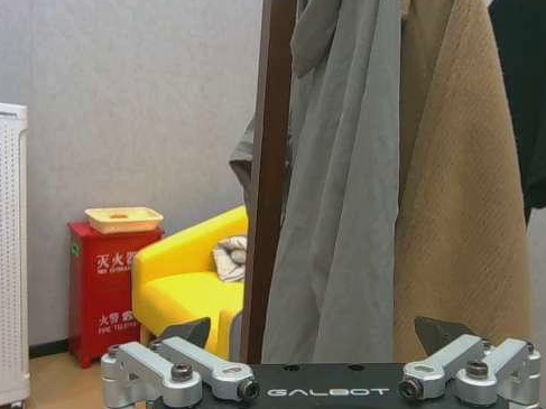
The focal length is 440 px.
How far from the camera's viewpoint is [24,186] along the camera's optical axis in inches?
56.84

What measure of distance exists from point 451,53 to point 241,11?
2036 millimetres

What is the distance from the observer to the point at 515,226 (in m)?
0.393

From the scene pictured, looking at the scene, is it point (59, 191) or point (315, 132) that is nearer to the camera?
point (315, 132)

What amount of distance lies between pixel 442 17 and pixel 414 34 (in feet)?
0.100

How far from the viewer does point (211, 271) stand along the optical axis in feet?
6.652

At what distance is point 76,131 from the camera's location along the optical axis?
74.03 inches

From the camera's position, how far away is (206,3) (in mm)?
2137

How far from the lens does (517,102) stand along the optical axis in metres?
0.525

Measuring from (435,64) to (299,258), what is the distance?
0.253 m

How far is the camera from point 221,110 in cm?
226.3

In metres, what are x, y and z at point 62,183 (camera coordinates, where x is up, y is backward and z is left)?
(0.087, -1.874, 0.876)

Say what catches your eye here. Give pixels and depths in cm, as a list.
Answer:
- black T-shirt [545, 95]: 49.9 cm

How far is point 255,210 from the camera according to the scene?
2.138ft

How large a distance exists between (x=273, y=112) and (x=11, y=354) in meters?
1.382

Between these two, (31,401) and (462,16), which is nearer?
(462,16)

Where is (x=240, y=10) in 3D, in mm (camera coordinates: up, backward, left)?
(965, -2246, 160)

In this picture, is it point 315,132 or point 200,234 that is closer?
point 315,132
